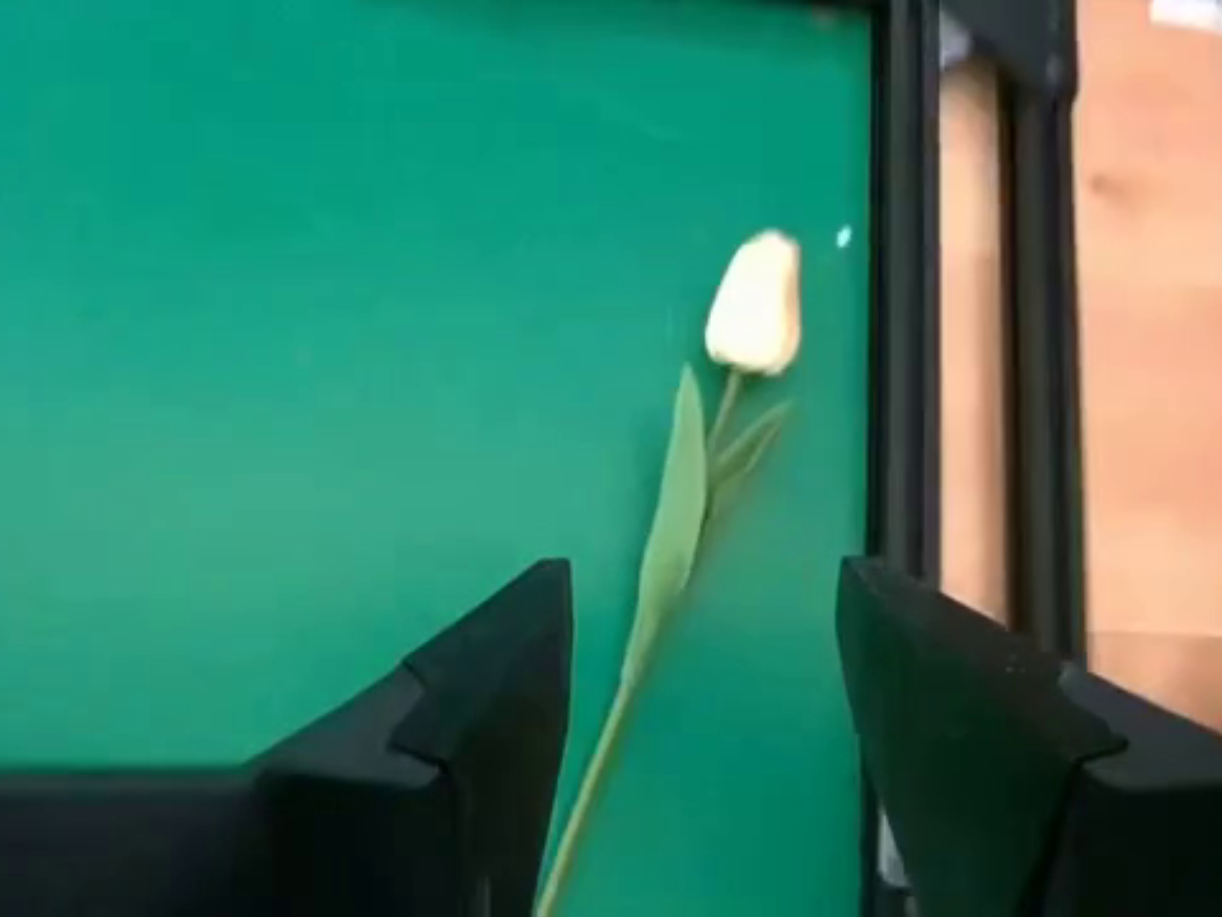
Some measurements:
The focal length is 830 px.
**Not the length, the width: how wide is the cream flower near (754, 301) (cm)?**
3.3

